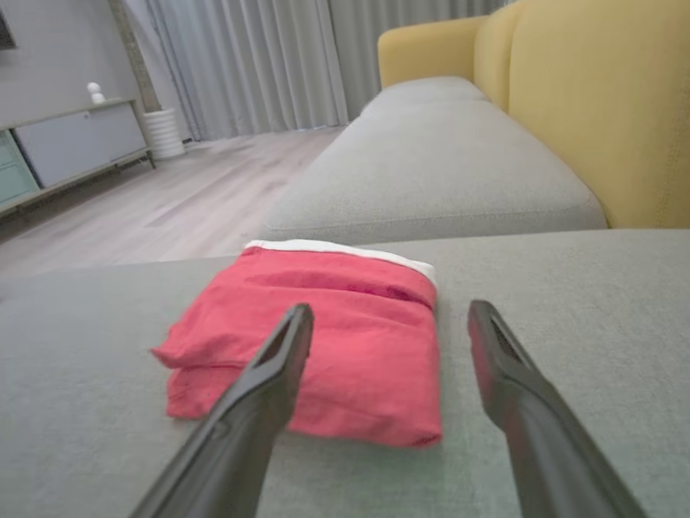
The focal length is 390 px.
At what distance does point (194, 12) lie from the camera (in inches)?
139.56

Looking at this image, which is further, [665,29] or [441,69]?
[441,69]

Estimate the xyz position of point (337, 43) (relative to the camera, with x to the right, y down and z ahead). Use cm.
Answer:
(-5.9, -184.4, 340.8)

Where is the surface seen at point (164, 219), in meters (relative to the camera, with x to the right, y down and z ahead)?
(-0.849, -0.183, 1.917)

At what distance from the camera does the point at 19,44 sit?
8.130ft

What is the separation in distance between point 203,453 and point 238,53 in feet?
13.452

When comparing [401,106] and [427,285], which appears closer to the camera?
[427,285]

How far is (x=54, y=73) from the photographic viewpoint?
270.0cm

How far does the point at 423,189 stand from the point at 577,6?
0.504 metres

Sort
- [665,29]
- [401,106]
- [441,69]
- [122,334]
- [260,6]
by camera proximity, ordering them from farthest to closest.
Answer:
[260,6], [441,69], [401,106], [665,29], [122,334]

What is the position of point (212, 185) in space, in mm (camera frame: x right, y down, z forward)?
(-767, -427, 2360)

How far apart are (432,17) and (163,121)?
231.6 centimetres

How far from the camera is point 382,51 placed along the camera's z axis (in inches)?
103.46

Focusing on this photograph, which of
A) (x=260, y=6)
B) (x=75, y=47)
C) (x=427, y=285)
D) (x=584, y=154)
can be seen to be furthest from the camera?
(x=260, y=6)

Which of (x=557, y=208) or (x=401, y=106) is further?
(x=401, y=106)

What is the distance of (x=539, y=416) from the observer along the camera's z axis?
66mm

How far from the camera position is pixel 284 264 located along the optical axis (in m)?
0.271

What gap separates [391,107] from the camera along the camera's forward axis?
1492 millimetres

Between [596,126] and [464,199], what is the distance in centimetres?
26.6

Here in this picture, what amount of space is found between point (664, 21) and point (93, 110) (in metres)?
2.923

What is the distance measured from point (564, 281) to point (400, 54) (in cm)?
267.5

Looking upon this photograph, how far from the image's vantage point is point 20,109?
8.119ft

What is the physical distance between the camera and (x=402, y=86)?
228.0 centimetres
